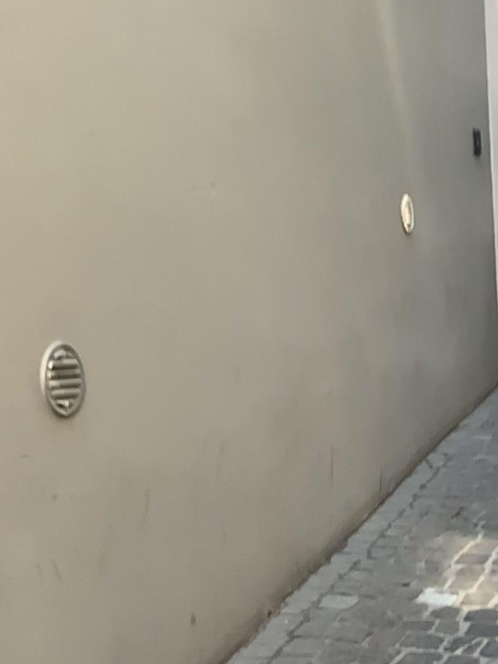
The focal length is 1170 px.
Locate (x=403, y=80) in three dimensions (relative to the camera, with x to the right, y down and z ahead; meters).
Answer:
(0.62, -1.01, 4.73)

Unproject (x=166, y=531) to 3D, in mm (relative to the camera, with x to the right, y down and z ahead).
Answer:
(-194, 467, 2729)

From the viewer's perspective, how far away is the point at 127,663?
2539 millimetres

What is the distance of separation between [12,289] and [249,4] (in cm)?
144

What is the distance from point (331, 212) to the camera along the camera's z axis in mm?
3894

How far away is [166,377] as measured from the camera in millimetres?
2772

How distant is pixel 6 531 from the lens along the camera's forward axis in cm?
217

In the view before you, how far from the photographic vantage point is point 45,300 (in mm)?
2332

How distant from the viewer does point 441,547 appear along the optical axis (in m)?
3.63

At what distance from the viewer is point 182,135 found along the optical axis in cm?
291

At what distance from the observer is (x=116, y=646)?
8.21ft

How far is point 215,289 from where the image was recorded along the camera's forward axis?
304 centimetres

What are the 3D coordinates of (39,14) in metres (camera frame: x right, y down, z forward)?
(-0.41, -0.63, 2.34)
